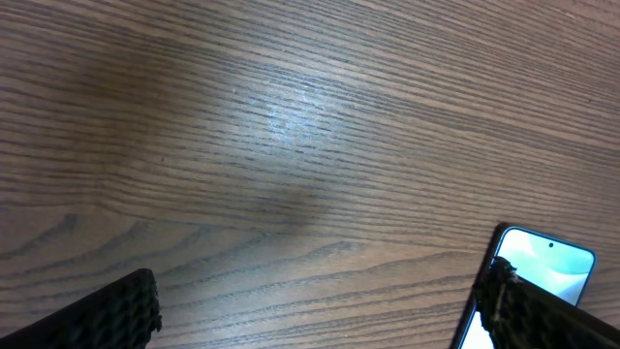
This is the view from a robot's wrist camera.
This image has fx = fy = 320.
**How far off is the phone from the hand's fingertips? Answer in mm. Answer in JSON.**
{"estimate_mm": 234}

